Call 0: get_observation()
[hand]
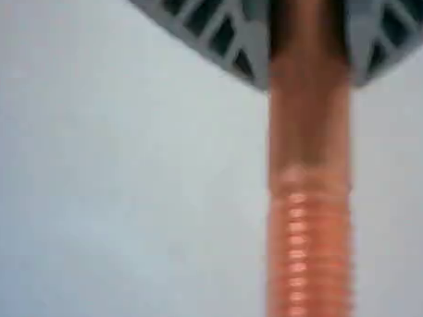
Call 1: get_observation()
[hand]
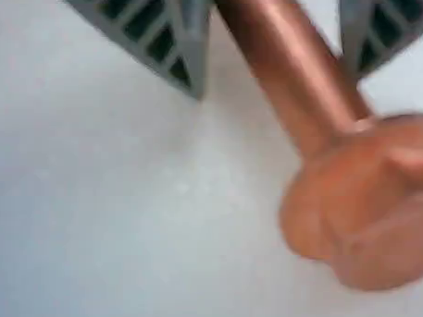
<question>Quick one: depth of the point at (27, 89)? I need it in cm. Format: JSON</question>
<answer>{"value_cm": 13.9}</answer>
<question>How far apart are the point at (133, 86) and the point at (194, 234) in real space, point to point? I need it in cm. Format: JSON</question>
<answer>{"value_cm": 5.9}</answer>
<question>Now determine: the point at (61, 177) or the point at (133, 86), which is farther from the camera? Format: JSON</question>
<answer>{"value": "point at (61, 177)"}</answer>
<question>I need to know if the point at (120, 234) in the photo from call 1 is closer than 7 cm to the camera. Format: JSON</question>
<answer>{"value": false}</answer>
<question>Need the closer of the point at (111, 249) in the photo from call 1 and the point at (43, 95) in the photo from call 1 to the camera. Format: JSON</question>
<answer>{"value": "point at (43, 95) in the photo from call 1"}</answer>
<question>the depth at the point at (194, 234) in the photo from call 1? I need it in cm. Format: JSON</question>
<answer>{"value_cm": 15.5}</answer>
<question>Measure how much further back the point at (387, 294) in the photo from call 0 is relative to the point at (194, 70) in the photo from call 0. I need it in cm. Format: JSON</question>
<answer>{"value_cm": 3.6}</answer>
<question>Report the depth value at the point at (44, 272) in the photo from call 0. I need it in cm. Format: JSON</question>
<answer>{"value_cm": 18.6}</answer>
